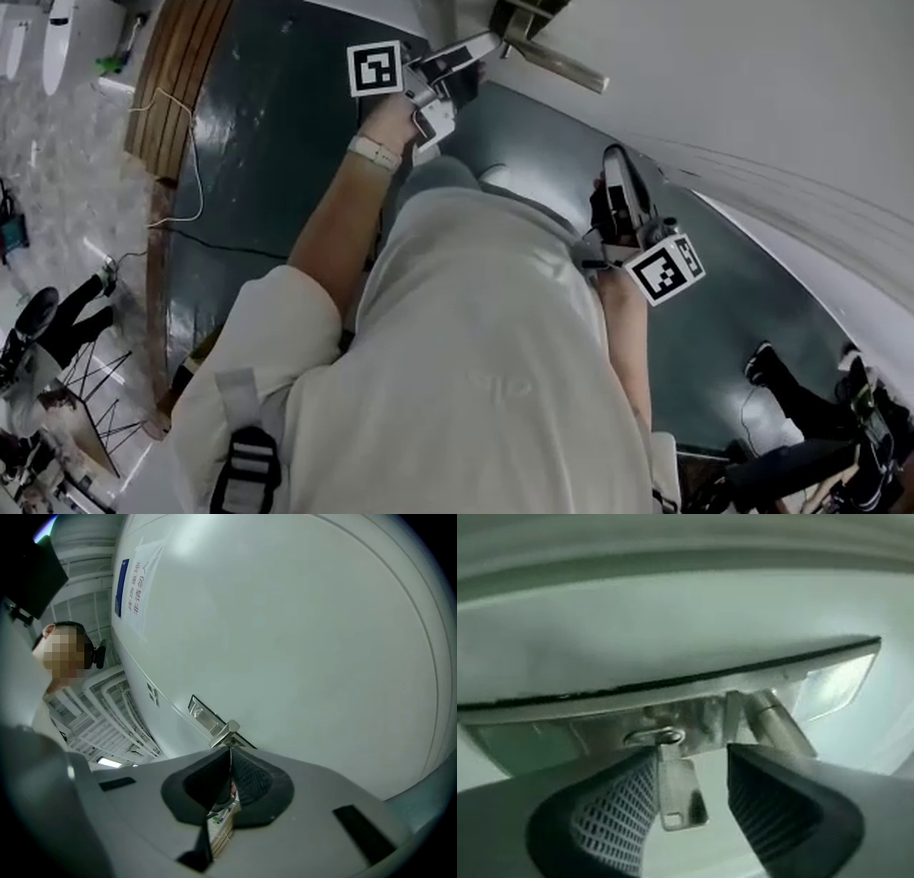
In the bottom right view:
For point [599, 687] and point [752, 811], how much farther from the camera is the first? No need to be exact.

About 0.03 metres.

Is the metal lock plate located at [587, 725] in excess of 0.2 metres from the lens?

no

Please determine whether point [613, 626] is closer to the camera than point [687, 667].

yes

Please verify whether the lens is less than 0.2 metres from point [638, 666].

yes

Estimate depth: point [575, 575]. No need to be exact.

0.08 metres from the camera.

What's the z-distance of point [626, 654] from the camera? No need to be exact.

The depth is 0.11 metres.

